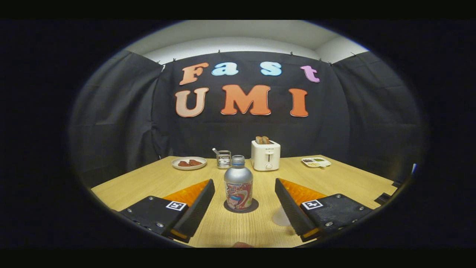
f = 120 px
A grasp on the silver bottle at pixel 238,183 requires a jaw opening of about 6.4cm.
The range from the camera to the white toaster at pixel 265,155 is 52.7cm.
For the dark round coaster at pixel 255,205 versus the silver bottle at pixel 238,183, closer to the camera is the silver bottle.
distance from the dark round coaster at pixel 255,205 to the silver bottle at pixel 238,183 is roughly 11.9cm
